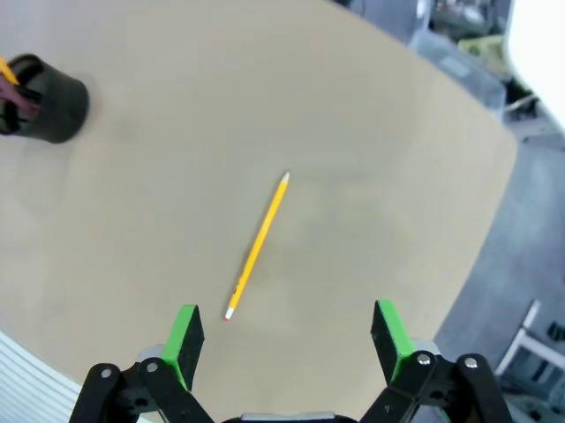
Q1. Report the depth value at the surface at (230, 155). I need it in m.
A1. 0.336 meters

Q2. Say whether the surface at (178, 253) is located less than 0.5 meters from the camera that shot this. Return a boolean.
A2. true

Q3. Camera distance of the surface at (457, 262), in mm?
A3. 382 millimeters

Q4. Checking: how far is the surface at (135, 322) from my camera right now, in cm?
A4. 34.3 centimeters

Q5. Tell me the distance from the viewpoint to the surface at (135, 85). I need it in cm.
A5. 31.3 centimeters

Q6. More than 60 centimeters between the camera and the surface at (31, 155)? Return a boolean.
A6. false

